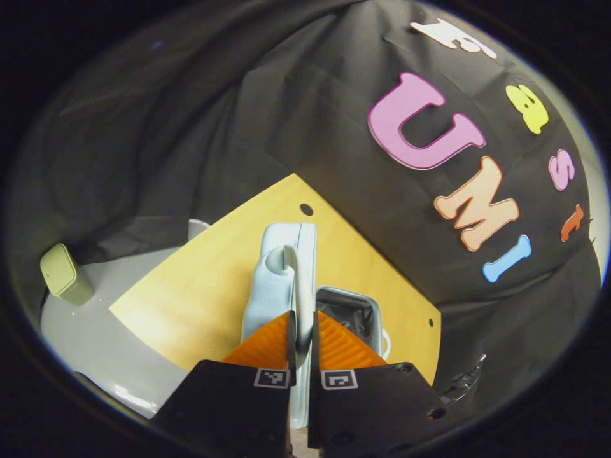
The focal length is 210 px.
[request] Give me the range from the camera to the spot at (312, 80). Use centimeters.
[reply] 48.9 cm, roughly.
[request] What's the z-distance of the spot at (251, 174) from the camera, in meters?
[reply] The depth is 0.810 m.
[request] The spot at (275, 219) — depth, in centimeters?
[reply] Roughly 56.5 cm from the viewpoint.
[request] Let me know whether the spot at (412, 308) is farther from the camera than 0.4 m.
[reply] yes
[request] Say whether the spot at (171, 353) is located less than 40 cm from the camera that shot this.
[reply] yes
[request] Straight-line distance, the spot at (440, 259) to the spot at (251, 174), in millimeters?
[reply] Best guess: 880 mm.
